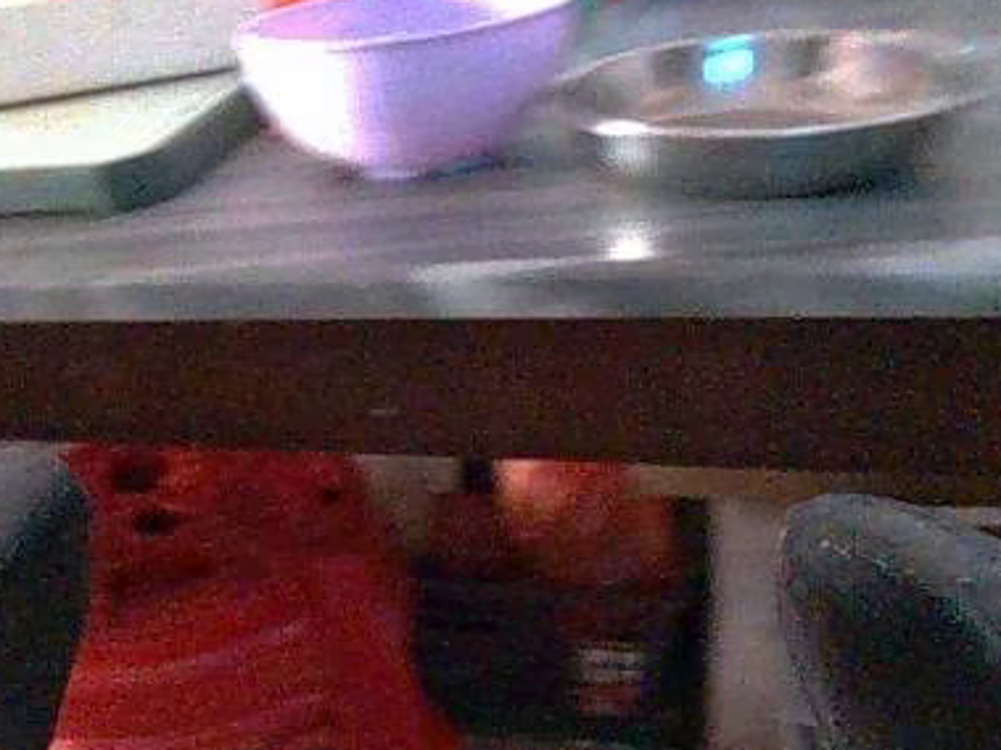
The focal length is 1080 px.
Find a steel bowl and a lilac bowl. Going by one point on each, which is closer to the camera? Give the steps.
Steel bowl: pixel (791, 83), depth ≈ 43.7 cm
Lilac bowl: pixel (392, 80), depth ≈ 39.5 cm
Comparison: 39.5 < 43.7
Closer to the camera: lilac bowl
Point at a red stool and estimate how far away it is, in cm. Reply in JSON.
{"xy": [244, 650], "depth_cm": 64.9}
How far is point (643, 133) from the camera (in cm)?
37.0
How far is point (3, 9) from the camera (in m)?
0.56
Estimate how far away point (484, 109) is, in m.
0.42
